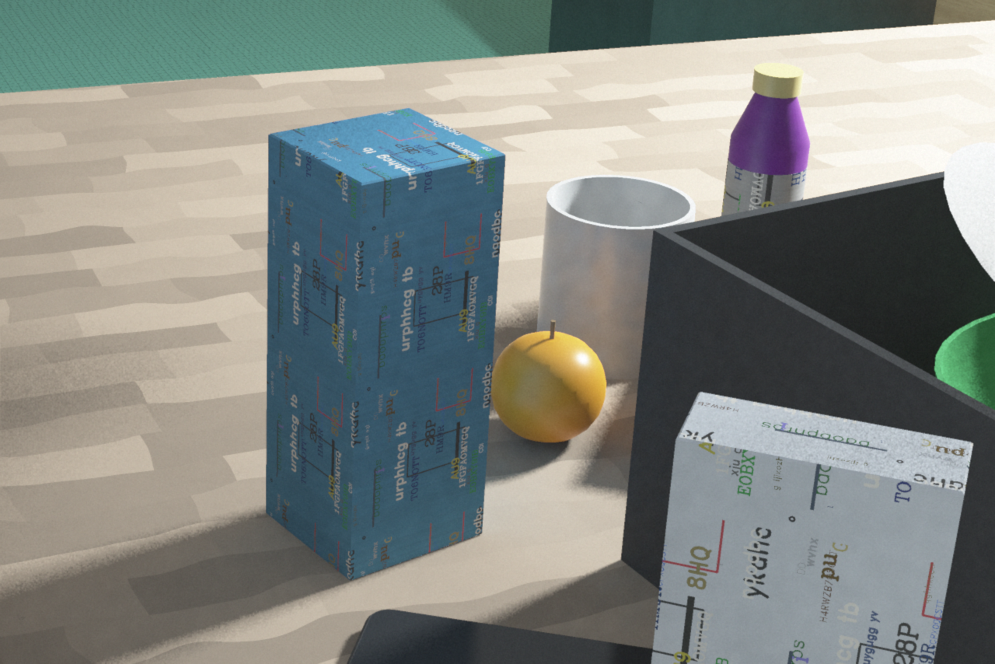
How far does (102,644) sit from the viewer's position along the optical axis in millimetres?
820

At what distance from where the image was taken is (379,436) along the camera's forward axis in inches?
33.64

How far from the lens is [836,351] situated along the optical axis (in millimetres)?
751

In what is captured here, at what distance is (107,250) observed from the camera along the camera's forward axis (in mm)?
1213

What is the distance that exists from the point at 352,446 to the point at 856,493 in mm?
292

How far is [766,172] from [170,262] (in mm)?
378

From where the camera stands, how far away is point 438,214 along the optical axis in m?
0.827

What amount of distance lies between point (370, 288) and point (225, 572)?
0.159 metres

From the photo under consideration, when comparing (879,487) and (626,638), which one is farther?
(626,638)

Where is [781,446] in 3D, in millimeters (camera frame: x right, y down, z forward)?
(94, 38, 629)

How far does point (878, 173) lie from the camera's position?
56.36 inches

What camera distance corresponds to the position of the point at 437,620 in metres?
0.837

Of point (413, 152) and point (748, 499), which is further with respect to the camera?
point (413, 152)

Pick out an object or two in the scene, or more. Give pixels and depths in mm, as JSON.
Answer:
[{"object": "mug", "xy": [604, 261], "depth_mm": 1056}]

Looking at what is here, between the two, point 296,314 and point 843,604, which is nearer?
point 843,604

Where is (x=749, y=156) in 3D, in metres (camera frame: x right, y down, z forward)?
(0.154, -0.107, 1.158)

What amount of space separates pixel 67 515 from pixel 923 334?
17.12 inches

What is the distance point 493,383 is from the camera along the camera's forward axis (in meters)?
0.999
